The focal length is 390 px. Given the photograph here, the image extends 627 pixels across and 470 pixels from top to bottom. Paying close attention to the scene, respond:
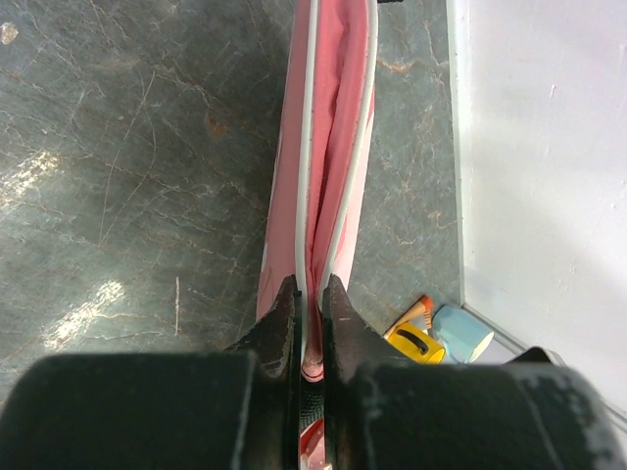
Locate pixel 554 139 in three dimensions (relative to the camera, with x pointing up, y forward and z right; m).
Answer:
(0.113, 0.442, 0.274)

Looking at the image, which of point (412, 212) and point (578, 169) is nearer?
point (578, 169)

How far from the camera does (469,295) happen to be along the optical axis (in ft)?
3.117

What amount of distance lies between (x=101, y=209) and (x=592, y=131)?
47.0 centimetres

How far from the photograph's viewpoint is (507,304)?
835 mm

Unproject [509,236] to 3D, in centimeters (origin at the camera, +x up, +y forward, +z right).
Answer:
(0.0, 64.8, 32.4)

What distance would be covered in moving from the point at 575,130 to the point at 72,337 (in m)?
0.525

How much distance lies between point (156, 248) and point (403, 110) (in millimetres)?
290

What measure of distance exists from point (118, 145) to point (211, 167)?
70mm

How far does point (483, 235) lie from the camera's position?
704 millimetres

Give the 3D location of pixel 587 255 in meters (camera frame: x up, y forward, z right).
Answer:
(-0.027, 0.544, 0.384)

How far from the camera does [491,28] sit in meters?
0.400

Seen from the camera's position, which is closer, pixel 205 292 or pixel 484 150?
pixel 205 292

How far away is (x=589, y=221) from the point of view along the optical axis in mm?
497

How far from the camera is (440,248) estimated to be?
0.681 m

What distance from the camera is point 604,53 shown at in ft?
1.115

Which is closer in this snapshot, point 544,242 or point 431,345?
point 544,242

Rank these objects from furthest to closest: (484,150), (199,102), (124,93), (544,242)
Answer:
(544,242) → (484,150) → (199,102) → (124,93)

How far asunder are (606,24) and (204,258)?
15.81 inches

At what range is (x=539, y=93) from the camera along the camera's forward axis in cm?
41.4

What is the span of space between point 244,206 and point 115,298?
128mm

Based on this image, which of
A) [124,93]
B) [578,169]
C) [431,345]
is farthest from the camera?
[431,345]

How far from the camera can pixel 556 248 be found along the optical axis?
58.1cm
